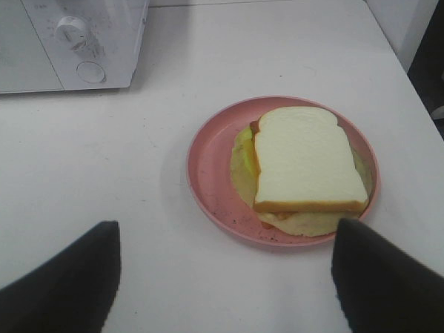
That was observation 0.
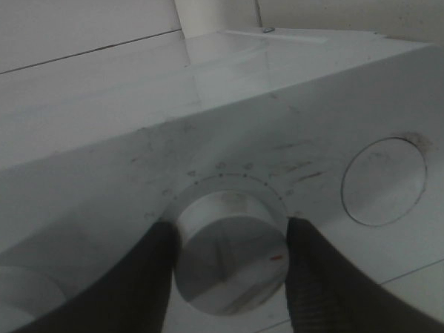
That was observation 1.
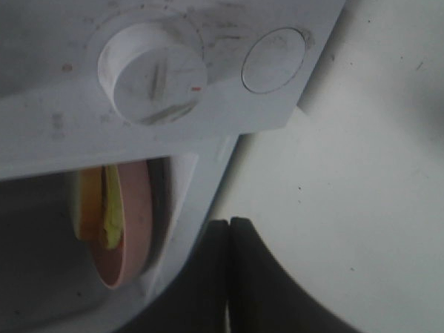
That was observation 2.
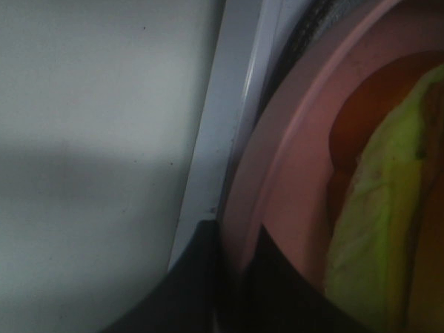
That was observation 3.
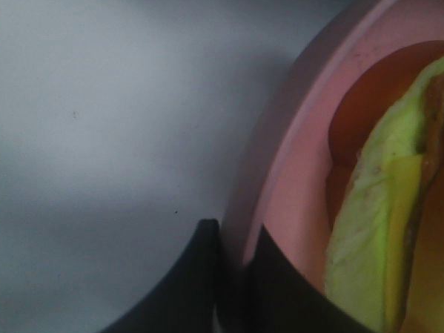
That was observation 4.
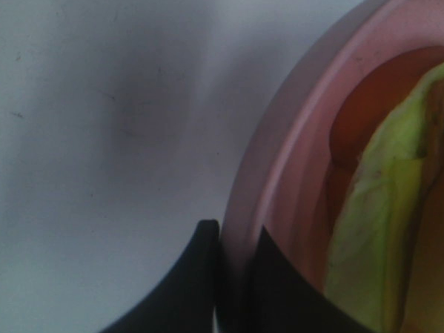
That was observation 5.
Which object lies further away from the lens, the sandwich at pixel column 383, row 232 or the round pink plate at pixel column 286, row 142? sandwich
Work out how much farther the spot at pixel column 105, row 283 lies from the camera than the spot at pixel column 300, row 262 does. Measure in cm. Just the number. 8
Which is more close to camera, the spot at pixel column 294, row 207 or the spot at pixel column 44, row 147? spot at pixel column 294, row 207
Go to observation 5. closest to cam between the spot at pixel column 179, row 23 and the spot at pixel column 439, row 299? spot at pixel column 439, row 299
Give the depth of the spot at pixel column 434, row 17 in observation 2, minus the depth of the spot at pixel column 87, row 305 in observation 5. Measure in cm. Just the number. -6
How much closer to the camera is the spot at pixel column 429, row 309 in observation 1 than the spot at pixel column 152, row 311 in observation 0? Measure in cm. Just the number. 18
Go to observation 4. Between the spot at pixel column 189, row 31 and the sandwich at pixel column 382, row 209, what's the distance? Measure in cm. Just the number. 15
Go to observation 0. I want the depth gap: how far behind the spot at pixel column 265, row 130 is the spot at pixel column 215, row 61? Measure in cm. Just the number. 16
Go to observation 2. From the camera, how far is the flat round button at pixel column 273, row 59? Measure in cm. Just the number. 17
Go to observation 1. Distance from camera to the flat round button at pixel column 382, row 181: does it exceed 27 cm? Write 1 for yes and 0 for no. 0
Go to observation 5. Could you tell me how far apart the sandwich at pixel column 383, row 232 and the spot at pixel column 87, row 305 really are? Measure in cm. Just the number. 17
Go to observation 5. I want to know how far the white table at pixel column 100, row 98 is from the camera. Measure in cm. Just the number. 20
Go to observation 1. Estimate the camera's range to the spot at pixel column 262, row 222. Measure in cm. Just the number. 11
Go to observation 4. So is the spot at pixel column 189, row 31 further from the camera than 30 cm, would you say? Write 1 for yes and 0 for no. 0
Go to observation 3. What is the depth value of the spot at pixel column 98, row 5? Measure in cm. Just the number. 15
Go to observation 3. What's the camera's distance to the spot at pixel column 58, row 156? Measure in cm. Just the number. 16
